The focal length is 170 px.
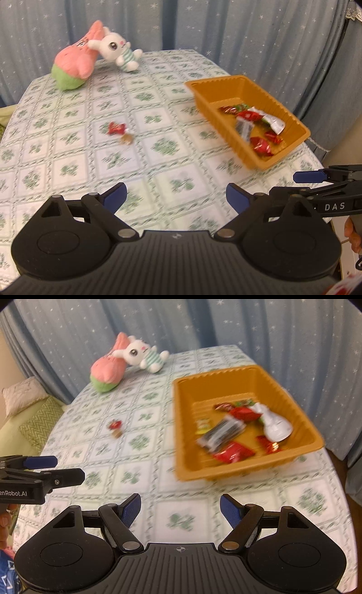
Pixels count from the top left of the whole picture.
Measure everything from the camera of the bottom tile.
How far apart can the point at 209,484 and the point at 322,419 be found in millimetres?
1135

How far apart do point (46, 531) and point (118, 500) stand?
0.804 ft

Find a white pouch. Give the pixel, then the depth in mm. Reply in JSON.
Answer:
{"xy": [277, 426], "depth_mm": 251}

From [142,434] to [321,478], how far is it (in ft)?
1.226

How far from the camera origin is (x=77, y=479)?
0.166 m

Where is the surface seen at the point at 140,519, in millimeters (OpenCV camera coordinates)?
(-65, 102, 253)

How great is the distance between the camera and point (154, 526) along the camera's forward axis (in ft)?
0.790

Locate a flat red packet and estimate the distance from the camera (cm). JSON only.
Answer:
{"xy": [234, 453], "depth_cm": 24.2}

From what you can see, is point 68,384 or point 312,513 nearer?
point 312,513

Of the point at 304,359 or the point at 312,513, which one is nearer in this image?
the point at 312,513

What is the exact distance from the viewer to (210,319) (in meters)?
0.597

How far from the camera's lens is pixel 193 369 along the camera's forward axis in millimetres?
520

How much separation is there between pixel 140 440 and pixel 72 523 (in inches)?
12.06

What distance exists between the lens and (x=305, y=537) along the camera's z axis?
5.2 centimetres

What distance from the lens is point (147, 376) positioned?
58.3 centimetres

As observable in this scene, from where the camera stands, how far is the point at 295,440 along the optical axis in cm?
23.3

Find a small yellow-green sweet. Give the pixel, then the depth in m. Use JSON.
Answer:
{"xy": [204, 425], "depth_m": 0.328}

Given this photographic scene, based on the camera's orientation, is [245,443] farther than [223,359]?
No

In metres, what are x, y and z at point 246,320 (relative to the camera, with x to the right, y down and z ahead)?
(0.303, -0.617, 0.544)

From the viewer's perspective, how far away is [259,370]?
0.321m

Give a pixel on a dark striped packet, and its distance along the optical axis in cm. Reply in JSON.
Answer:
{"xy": [221, 433], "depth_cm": 28.9}
